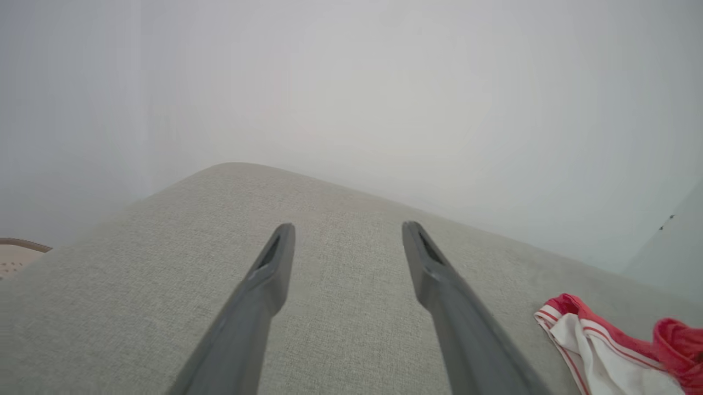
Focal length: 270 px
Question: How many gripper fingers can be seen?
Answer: Two gripper fingers can be seen.

Question: Pick the farther one: the spot at (603, 351) or the surface at (116, 146).
Answer: surface at (116, 146)

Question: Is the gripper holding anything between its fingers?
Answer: No, it's empty.

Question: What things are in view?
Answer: A grey fabric-like surface, pale walls, two grey gripper fingers, a red and white cloth, and part of a tan object with a brown rim at the left edge.

